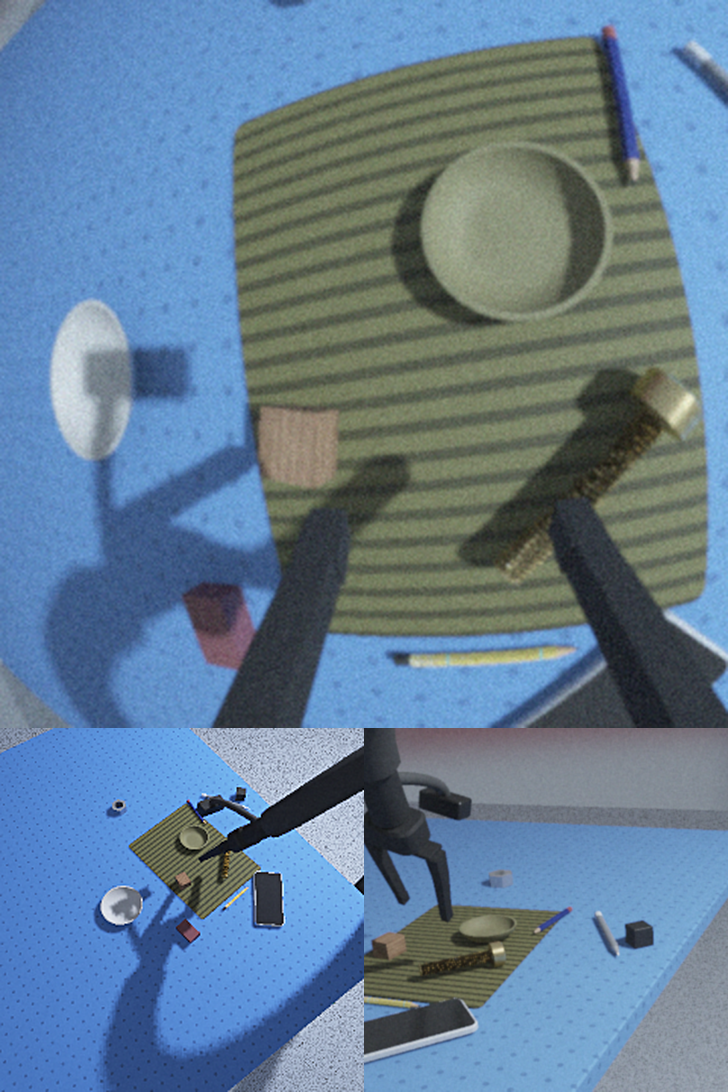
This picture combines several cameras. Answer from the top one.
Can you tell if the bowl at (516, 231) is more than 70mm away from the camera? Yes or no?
yes
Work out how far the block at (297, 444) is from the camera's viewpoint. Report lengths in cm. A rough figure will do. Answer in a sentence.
The estimated depth of the block at (297, 444) from the camera is 18cm.
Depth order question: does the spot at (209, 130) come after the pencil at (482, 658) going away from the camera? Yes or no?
yes
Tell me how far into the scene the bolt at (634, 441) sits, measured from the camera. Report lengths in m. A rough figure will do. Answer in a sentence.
The range from the camera to the bolt at (634, 441) is 0.14m.
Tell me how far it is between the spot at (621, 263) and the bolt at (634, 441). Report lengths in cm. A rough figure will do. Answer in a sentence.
The 3D distance between the spot at (621, 263) and the bolt at (634, 441) comes to 8cm.
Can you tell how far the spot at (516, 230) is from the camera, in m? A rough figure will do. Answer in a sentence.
Seen from the camera, the spot at (516, 230) lies at a depth of 0.17m.
